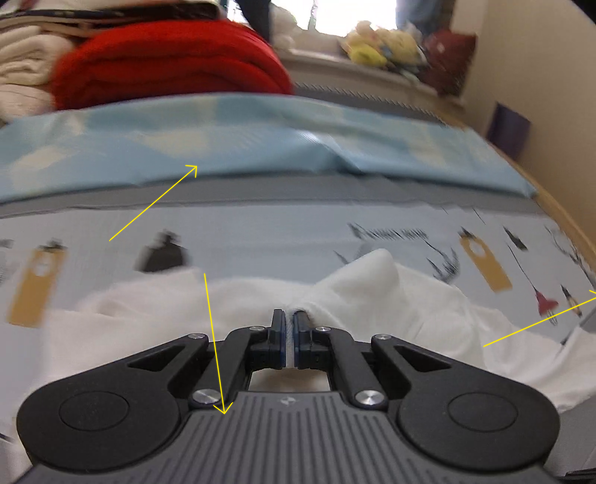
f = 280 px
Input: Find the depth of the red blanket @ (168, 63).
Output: 43.0 centimeters
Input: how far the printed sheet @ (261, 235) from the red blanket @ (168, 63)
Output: 42.7 centimeters
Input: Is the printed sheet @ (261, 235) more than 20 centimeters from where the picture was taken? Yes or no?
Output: Yes
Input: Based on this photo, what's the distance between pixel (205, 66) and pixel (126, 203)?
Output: 33.1 centimeters
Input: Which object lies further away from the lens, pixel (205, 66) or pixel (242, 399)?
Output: Pixel (205, 66)
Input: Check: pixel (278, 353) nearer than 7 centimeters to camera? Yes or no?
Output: No
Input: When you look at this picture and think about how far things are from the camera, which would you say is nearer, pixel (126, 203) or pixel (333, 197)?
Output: Pixel (126, 203)
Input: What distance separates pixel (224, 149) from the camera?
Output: 44.6 centimeters
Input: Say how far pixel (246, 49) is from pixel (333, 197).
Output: 37.4 centimeters
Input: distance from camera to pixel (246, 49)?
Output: 46.3 centimeters
